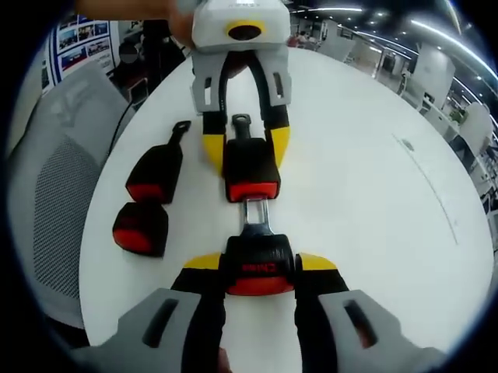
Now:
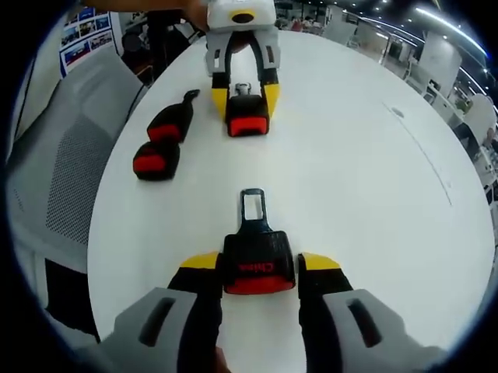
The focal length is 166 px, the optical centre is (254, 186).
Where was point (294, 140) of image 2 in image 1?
[307, 202]
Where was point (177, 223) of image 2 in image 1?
hidden
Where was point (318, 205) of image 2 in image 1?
hidden
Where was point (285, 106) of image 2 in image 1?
[294, 150]
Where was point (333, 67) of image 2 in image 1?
[336, 91]
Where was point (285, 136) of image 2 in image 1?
[296, 196]
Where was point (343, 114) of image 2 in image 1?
[356, 156]
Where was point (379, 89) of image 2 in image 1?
[383, 115]
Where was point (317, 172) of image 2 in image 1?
[333, 246]
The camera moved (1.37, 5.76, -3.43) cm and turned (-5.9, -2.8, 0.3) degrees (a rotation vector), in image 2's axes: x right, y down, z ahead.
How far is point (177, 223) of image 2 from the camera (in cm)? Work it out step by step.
In image 1: hidden, so can't triangulate
Depth by eye ≈ 14.2 cm
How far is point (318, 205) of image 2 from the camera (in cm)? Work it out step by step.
In image 1: hidden, so can't triangulate
Depth by eye ≈ 15.2 cm
